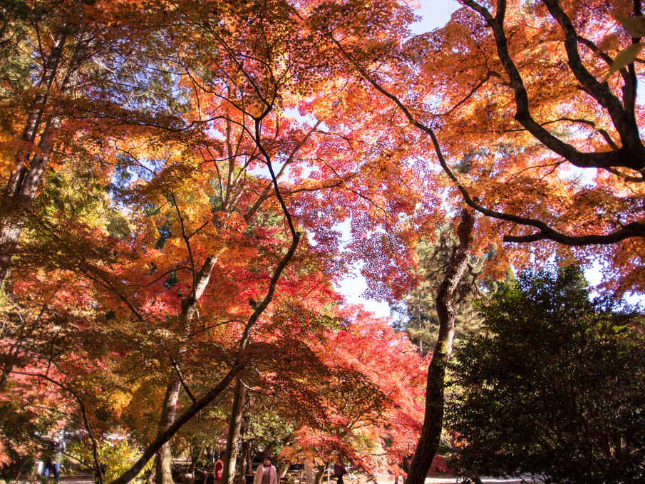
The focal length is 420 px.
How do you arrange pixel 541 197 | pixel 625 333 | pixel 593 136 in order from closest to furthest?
pixel 625 333
pixel 541 197
pixel 593 136

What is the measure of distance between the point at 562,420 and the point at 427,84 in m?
4.87

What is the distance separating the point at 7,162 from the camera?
26.1 ft

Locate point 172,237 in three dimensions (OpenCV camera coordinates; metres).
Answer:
(-3.09, -0.10, 8.56)

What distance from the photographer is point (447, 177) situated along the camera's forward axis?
345 inches

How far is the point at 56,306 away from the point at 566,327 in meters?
9.03

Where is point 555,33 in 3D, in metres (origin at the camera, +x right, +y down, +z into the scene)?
(3.43, -3.07, 6.35)

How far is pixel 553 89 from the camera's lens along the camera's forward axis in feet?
20.8

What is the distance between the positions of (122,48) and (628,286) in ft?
29.1

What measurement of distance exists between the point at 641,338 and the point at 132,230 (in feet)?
31.2

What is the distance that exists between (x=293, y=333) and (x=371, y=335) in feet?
12.4

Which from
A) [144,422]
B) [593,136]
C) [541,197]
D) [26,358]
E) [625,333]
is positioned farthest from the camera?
[144,422]

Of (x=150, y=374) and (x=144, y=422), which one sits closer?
(x=150, y=374)

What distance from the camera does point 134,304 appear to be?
592 cm

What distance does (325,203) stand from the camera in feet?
26.6

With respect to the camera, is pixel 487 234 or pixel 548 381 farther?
pixel 487 234

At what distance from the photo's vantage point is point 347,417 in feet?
23.2

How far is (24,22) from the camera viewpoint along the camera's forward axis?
288 inches

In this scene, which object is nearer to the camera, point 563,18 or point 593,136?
point 563,18

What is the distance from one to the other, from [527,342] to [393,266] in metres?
3.47

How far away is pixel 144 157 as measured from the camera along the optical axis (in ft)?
26.0

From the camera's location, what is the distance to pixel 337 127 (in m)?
7.90

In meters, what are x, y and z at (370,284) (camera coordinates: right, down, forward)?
(0.93, 0.83, 8.33)
